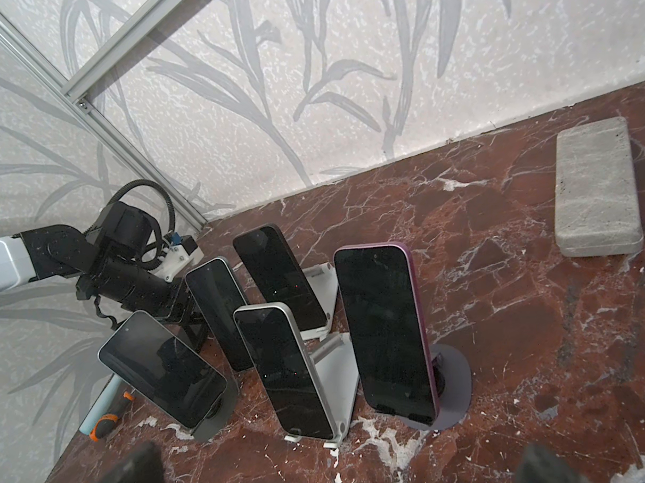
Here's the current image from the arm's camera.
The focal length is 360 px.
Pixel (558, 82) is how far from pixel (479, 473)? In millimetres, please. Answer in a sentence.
The distance separating pixel (479, 473) and pixel (558, 82) is roughly 510 millimetres.

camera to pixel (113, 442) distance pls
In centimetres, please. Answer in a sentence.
From where the picture was taken, pixel (113, 442) is about 59.1 centimetres away.

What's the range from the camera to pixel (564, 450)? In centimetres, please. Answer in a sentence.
Pixel (564, 450) is at a depth of 26.2 centimetres.

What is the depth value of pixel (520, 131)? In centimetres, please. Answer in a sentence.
The distance between the lens and pixel (520, 131) is 51.6 centimetres.

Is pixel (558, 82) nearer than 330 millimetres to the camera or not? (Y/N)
N.

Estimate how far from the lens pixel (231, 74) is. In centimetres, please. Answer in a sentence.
Measured from the camera, pixel (231, 74) is 68.9 centimetres away.

